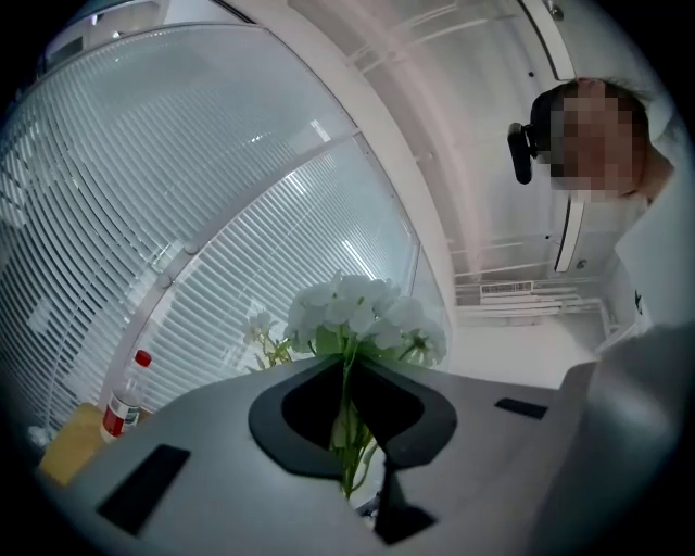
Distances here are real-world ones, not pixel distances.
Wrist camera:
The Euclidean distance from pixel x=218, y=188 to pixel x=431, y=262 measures 6.1 ft.
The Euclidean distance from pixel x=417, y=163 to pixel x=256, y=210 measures 7.3 ft.
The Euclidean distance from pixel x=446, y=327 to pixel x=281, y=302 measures 8.2 ft.
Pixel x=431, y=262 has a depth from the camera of 5.5 ft.
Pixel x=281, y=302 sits 1.6 ft from the camera.
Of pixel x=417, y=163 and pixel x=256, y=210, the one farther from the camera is pixel x=417, y=163.
